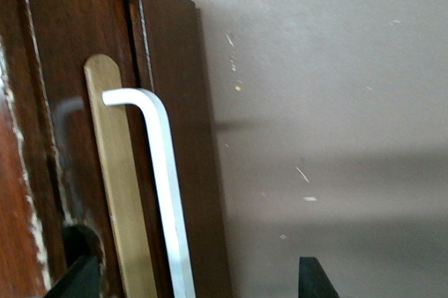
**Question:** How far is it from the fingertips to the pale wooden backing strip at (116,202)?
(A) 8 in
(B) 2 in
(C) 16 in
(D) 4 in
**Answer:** (B)

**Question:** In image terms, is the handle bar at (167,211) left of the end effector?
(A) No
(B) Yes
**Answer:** (B)

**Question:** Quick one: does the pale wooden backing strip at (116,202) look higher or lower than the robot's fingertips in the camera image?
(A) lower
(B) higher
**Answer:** (B)

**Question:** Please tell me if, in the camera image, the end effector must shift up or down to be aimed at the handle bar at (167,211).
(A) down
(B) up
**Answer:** (B)

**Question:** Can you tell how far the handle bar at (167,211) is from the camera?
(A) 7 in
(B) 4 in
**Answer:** (A)

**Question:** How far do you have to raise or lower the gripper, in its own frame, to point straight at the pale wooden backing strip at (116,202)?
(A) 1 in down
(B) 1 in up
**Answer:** (B)

